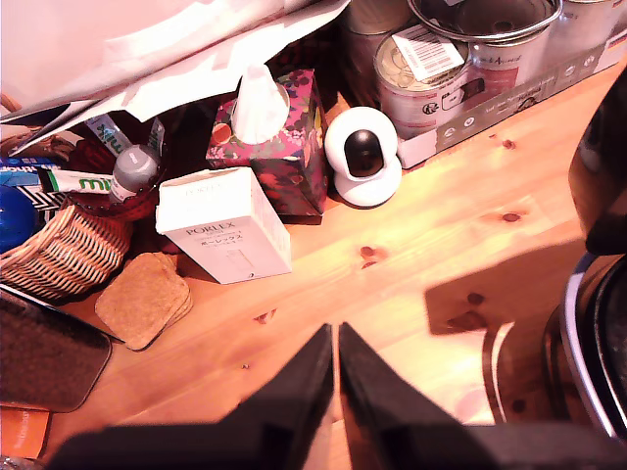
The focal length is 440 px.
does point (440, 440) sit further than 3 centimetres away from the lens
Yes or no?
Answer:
Yes.
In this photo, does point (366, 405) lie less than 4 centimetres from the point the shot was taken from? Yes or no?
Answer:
No.
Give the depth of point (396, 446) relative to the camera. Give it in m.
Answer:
About 0.063 metres.
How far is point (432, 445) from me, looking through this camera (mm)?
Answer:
Roughly 54 millimetres from the viewpoint.
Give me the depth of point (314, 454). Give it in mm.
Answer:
Point (314, 454) sits about 95 millimetres away.
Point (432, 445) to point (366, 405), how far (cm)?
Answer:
About 3.3 centimetres.
